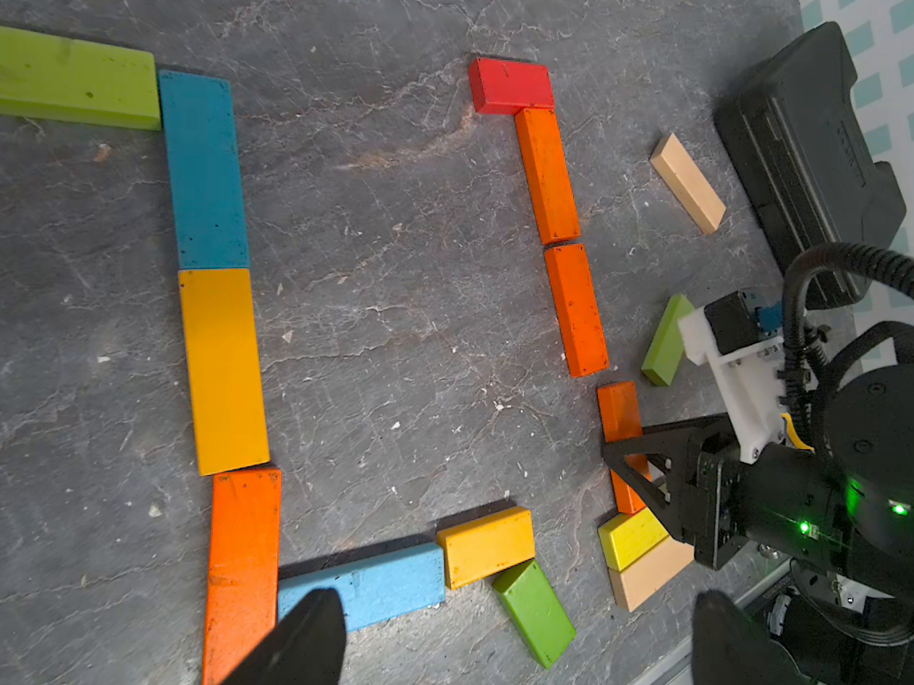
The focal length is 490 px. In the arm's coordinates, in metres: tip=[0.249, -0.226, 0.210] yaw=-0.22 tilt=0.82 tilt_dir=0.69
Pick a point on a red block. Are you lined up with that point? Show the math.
Red block: pixel (509, 83)
Spot straight below the gripper: (313, 494)
Error right in the image ≈ 0.113 m
Error up in the image ≈ 0.253 m
Image right, in the arm's axes = (cos(yaw), sin(yaw)) = (cos(-0.22), sin(-0.22)) = (0.976, -0.218)
Image up, in the arm's axes = (-sin(yaw), cos(yaw)) = (0.218, 0.976)
Move = error right × image right + error up × image up = 0.113 × (0.976, -0.218) + 0.253 × (0.218, 0.976) = (0.165, 0.222) m
Target = tip + move = (0.249, -0.226) + (0.165, 0.222) = (0.414, -0.004) m
Distance to move = √(0.165² + 0.222²) = 0.277 m
Lined up (within 0.02 m)? 0.277 ≥ 0.02, so no
